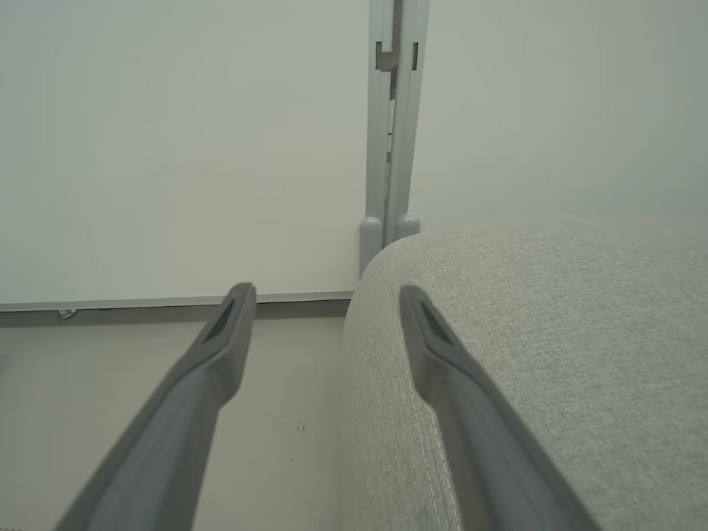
**Question:** Taking the point at (378, 403) as the reference, how far behind it is the point at (545, 186) in depth, in inches?
**Answer:** about 16.1 inches

**Question:** What's the depth to the grey post located at (391, 148), in inches?
**Answer:** about 23.3 inches

**Question:** What depth does the camera see the point at (181, 501) at, in inches?
**Answer:** about 2.3 inches

**Question:** Would the point at (330, 158) be farther from the viewpoint than the point at (468, 257)?
**Answer:** yes

**Question:** Between the point at (366, 332) and the grey post located at (391, 148), how far is it, in inches?
**Answer:** about 15.1 inches

